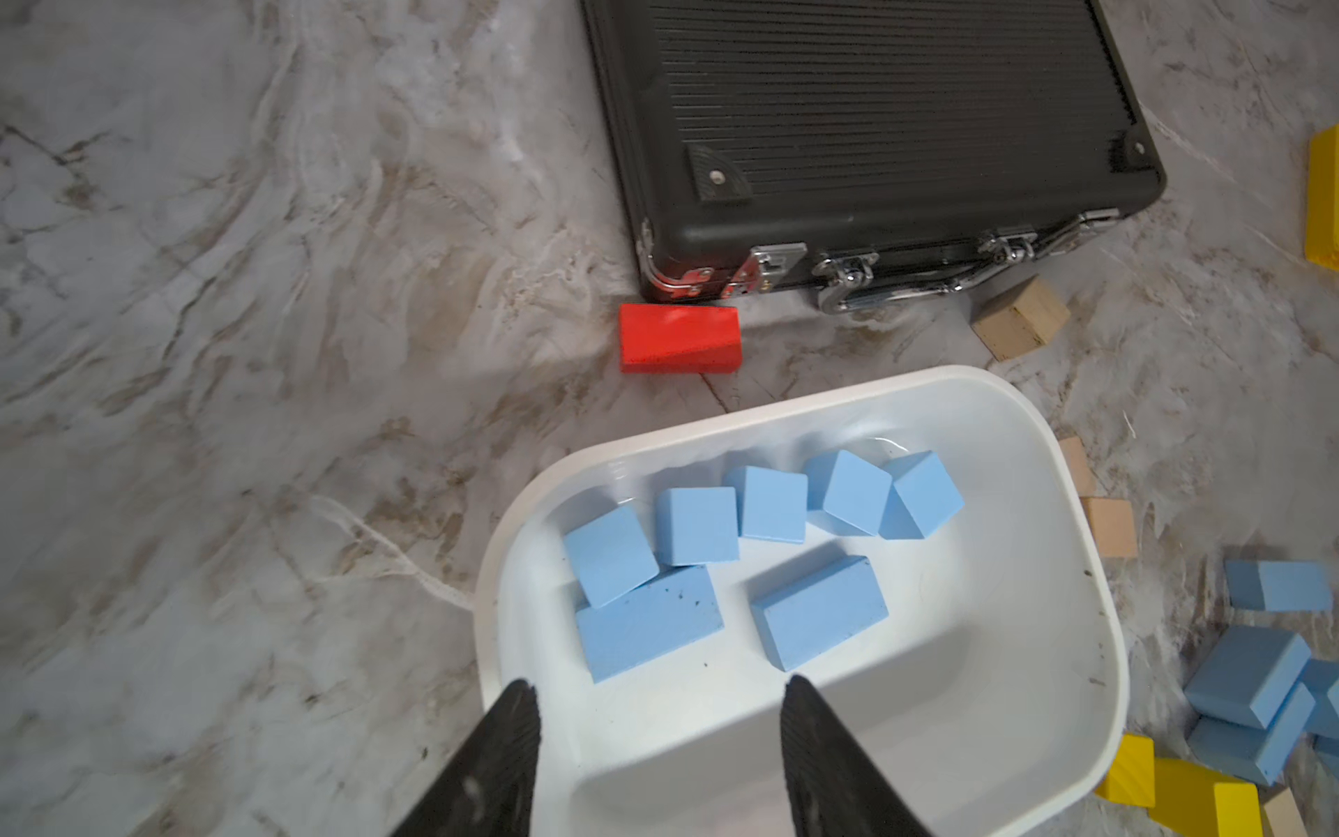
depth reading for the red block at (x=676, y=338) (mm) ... 227
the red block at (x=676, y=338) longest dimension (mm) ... 60
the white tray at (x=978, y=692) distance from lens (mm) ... 232
